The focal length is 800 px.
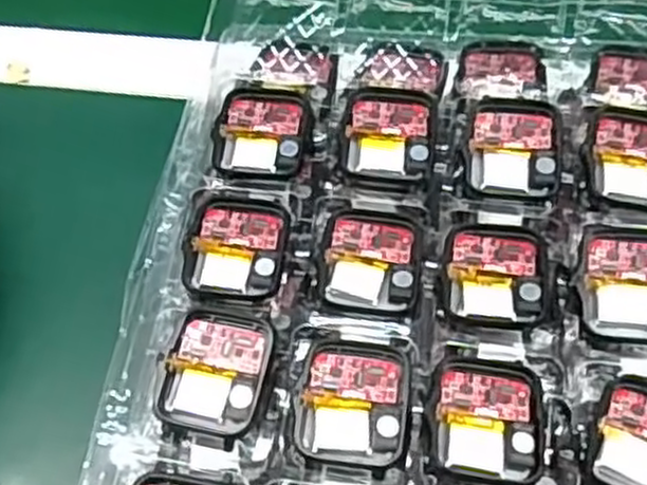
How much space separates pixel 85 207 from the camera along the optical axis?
408mm

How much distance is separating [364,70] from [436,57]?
3.2cm

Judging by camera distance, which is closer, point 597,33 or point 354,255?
point 354,255

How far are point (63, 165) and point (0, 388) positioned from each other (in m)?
0.13

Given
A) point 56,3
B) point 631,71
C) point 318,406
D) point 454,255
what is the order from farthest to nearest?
point 56,3
point 631,71
point 454,255
point 318,406

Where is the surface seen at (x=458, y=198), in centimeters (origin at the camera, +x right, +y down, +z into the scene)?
(5.4, -1.8, 32.6)

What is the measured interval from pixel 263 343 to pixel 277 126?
0.10m

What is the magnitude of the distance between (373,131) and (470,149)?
40 millimetres

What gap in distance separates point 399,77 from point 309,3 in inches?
2.13

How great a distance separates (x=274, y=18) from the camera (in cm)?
36.5

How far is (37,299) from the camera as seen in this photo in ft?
1.22

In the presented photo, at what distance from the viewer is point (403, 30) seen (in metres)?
0.36

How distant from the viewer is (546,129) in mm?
324

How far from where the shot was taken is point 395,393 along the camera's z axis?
27.5 cm

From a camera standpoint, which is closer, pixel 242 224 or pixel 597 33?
pixel 242 224

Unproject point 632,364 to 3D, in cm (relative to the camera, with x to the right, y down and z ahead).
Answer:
(11.1, 4.4, 29.2)

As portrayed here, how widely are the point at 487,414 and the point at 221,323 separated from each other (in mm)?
97

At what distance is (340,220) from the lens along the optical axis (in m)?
0.31

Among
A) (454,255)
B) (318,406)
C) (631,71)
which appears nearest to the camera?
(318,406)

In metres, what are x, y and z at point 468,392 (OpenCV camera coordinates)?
(0.050, 0.051, 0.275)

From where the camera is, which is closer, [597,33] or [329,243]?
[329,243]

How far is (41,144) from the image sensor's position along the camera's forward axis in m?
0.42

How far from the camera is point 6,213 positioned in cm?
39.5
